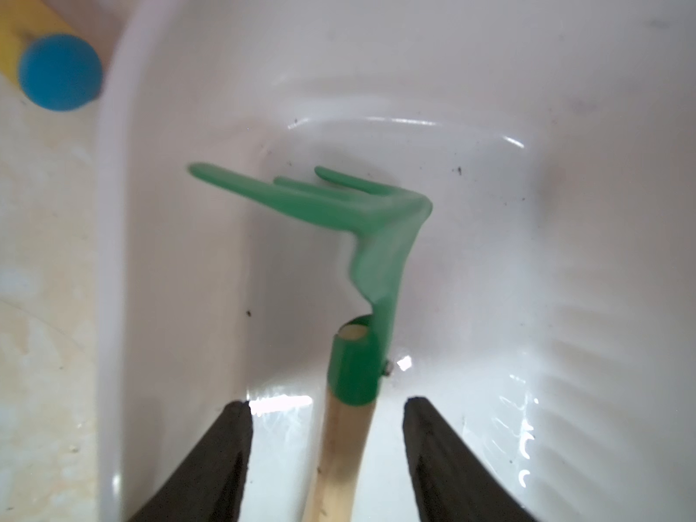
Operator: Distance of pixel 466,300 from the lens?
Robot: 13.0 centimeters.
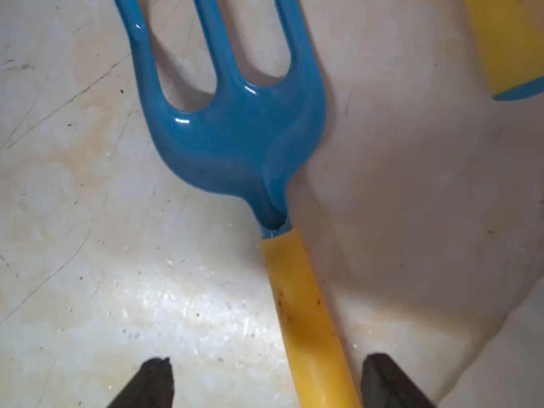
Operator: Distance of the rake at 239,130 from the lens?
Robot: 13.0 centimeters.
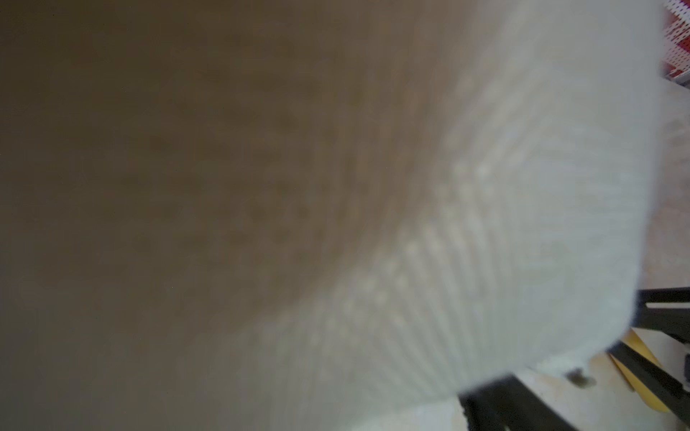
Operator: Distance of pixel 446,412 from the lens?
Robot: 14.9 centimeters.
